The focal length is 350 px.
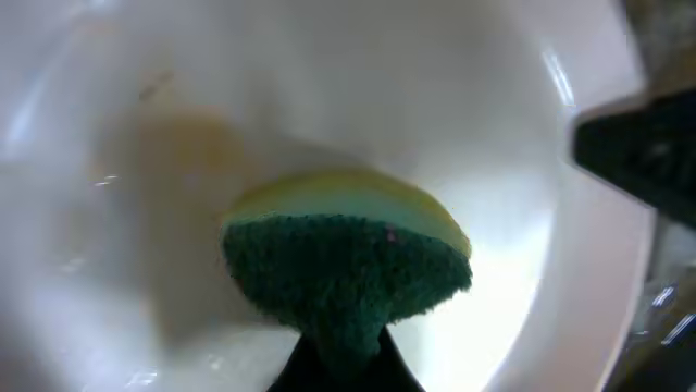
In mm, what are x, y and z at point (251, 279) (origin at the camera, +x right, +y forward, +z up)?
(-21, 75, -18)

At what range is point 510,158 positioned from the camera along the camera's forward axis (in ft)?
0.387

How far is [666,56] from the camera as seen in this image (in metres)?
0.137

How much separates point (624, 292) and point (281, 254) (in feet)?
0.475

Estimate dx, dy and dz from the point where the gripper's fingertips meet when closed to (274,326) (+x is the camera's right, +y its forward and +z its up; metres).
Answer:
(-0.020, 0.004, -0.003)

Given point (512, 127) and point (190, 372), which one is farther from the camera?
point (512, 127)

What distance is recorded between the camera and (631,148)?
0.370ft

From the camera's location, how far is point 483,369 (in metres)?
0.130

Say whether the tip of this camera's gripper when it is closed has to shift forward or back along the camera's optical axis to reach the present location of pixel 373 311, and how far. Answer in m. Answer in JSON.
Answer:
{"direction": "back", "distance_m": 0.021}

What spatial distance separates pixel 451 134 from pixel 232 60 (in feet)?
0.216

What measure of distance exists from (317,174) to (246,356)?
0.055 metres

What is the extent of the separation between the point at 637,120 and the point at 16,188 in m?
0.167

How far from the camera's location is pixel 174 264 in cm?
8.8

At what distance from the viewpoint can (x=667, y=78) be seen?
0.139 metres

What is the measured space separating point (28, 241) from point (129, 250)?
0.019 meters

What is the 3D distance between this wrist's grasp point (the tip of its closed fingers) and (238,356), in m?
0.032

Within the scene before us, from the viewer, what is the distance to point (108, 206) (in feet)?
0.267

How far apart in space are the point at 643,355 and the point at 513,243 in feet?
0.329

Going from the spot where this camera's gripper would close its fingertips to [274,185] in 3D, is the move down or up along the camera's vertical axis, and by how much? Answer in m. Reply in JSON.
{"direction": "up", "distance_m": 0.037}

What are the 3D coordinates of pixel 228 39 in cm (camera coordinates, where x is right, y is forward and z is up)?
(-2.9, 8.4, 3.7)

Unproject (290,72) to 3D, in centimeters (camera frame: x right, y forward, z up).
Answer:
(-1.5, 9.0, 3.2)

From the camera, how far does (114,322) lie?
86 mm

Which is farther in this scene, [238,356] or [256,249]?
[238,356]

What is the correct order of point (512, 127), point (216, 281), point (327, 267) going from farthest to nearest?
point (512, 127)
point (216, 281)
point (327, 267)

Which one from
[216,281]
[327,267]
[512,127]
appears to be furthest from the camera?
[512,127]

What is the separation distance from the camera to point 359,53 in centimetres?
9.5

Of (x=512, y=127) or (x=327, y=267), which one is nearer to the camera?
(x=327, y=267)
